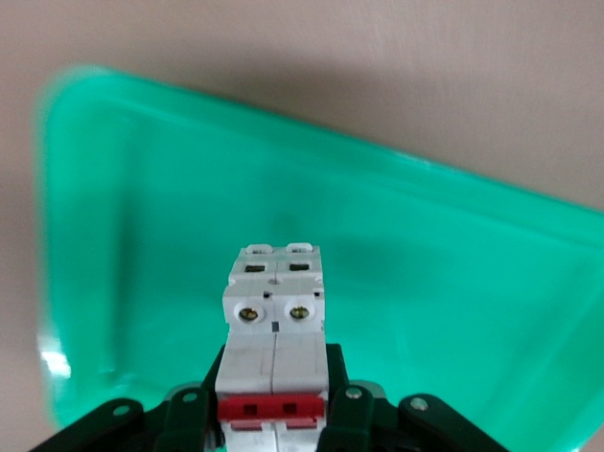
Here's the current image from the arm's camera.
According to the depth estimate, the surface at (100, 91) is 0.169 meters from the camera.
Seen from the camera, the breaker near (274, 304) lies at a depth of 0.128 meters.
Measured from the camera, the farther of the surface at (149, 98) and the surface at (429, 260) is the surface at (429, 260).
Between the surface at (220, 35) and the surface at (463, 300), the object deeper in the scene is the surface at (463, 300).
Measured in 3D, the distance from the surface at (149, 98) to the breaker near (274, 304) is 0.112 meters.
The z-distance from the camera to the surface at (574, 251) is 0.200 meters.
